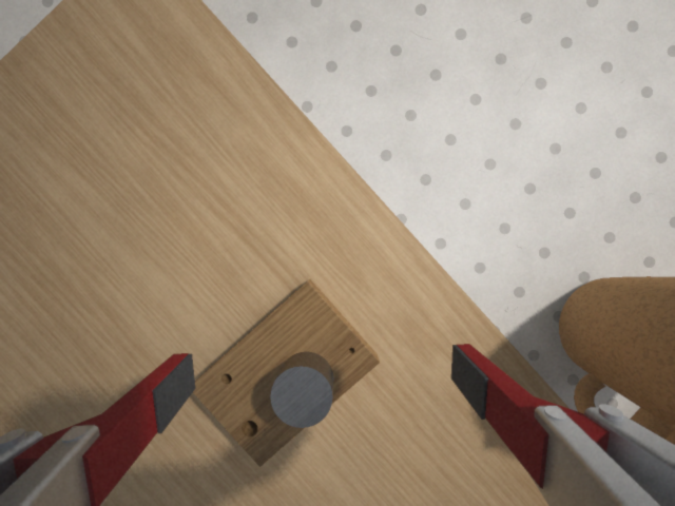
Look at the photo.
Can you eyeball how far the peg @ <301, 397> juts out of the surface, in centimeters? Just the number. 2.4
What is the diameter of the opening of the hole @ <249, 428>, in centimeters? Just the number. 1.2
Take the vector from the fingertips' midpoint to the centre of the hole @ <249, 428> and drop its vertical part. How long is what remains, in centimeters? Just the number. 9.6
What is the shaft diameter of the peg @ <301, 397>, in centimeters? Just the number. 3.8
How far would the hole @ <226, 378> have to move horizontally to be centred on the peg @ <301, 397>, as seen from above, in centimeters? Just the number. 5.6
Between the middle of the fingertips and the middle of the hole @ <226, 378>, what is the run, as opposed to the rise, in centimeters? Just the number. 8.4
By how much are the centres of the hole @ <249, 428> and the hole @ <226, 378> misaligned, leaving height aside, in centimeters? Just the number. 3.9
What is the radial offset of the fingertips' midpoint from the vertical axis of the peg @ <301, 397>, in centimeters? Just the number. 4.5
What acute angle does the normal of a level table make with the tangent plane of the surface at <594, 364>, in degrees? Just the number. 7
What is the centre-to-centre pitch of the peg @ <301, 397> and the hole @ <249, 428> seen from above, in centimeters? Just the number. 5.3
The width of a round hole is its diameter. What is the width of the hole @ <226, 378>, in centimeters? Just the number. 0.8
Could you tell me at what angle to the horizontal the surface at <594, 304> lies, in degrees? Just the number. 83
